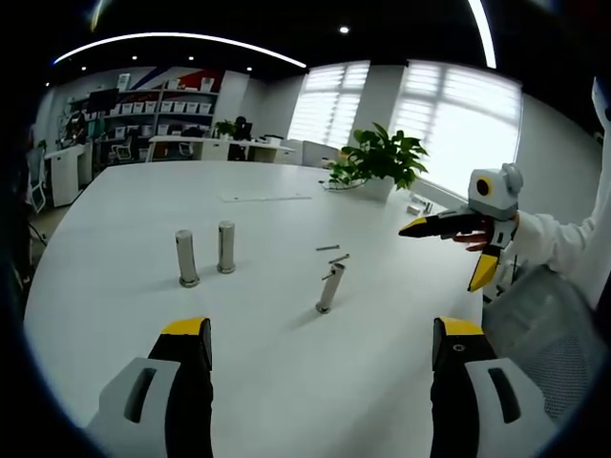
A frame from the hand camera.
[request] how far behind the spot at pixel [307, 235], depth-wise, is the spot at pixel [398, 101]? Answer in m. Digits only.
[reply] 1.82
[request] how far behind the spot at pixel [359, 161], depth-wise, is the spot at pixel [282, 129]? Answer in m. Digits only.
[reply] 3.16
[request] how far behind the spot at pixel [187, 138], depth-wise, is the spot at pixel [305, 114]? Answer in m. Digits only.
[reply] 1.31
